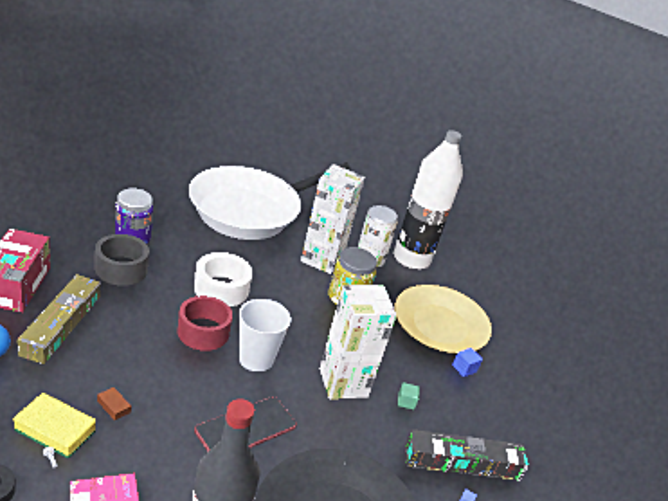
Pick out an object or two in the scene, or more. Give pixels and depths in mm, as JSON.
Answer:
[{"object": "pan", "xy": [247, 200], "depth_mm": 1739}, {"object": "box", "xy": [465, 455], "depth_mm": 1210}]

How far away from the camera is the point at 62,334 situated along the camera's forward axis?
1.279m

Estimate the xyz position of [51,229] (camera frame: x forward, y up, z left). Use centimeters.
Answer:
(152.1, 3.7, 54.3)

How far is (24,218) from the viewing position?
1.531 metres

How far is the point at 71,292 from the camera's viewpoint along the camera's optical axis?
133.6 cm

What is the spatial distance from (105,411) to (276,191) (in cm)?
72.4

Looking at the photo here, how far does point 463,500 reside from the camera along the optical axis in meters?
1.165

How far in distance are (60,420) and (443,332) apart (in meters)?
0.735

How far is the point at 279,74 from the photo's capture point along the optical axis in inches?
91.38

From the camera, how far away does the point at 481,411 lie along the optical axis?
4.448 feet

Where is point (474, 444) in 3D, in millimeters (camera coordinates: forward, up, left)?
(1233, -324, -236)

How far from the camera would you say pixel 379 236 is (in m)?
1.589

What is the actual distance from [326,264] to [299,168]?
40.6 centimetres

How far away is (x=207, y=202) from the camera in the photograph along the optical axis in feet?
5.578
